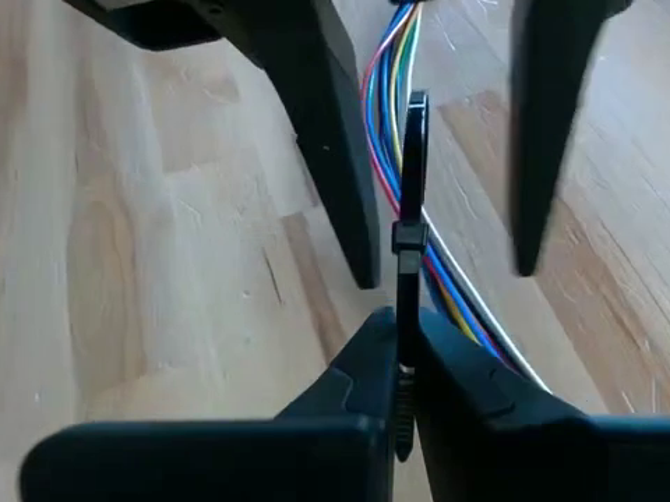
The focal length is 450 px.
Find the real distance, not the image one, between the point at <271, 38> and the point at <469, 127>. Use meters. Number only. 0.140
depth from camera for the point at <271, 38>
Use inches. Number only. 3.5
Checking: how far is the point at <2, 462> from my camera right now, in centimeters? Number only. 16.0
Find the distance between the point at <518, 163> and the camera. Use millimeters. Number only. 88
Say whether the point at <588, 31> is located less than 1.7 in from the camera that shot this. no
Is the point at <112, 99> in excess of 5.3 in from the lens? yes
